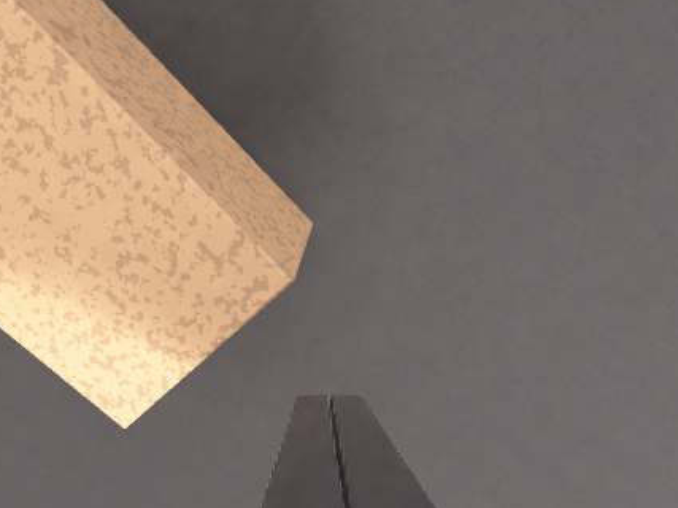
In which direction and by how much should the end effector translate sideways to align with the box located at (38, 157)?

left: 6.5 cm

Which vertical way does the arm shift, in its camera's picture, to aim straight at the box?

up

